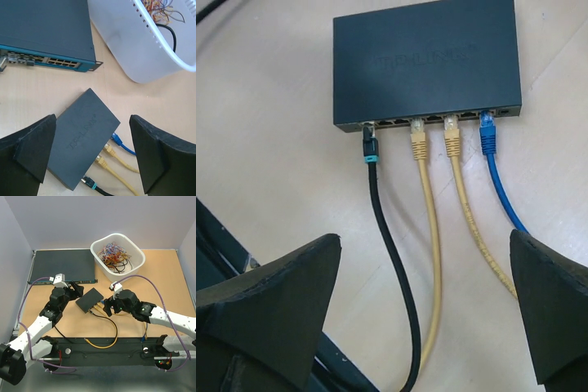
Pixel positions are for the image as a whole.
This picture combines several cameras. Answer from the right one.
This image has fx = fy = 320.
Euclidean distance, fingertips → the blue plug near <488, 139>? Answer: Approximately 138 millimetres.
